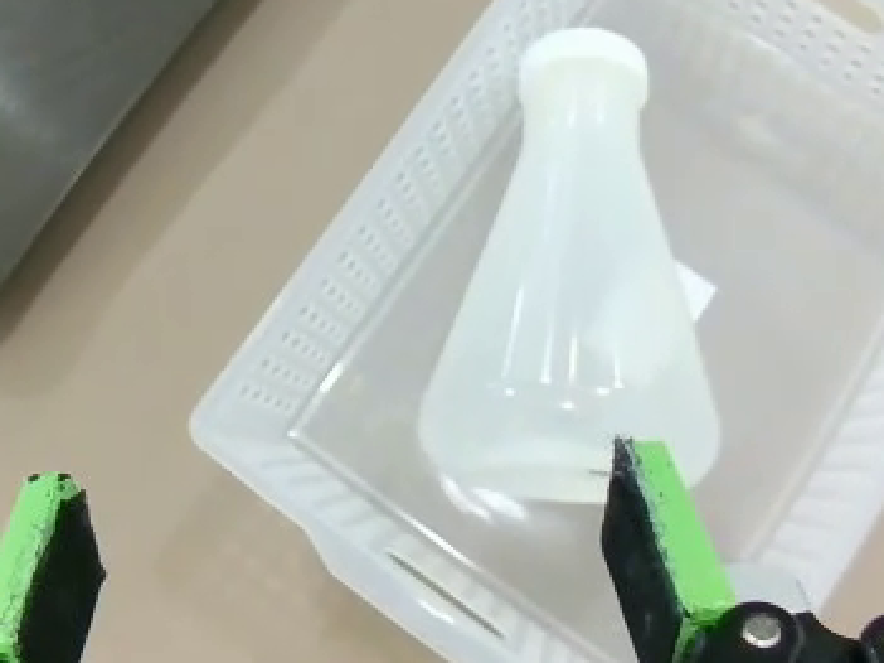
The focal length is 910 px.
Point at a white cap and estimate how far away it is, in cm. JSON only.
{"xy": [580, 46], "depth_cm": 33.2}
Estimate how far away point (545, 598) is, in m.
0.344
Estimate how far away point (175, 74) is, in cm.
43.0
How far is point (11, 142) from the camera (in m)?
0.438
